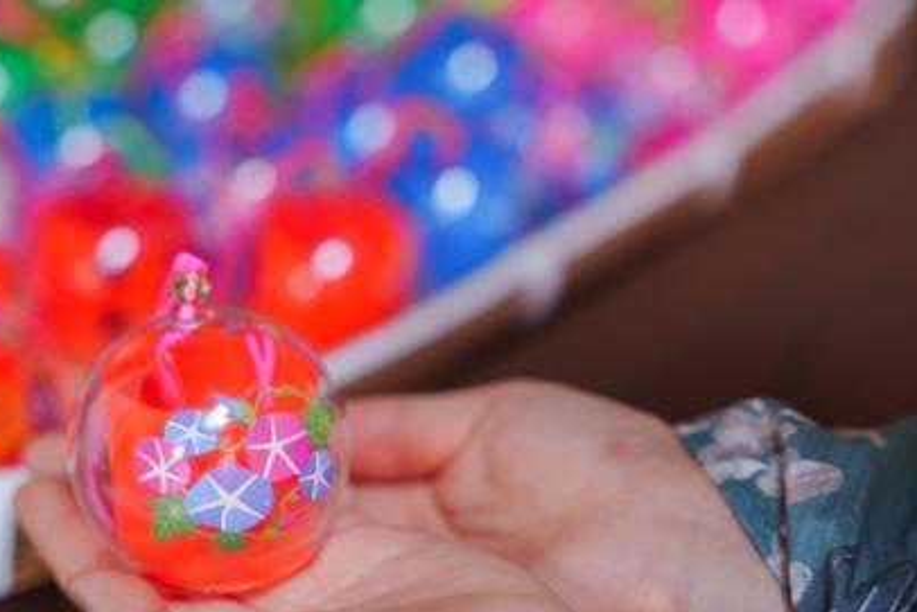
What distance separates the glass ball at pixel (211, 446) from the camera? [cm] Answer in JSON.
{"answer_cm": 48.4}

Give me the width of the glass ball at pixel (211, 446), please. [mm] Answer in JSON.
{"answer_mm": 53}

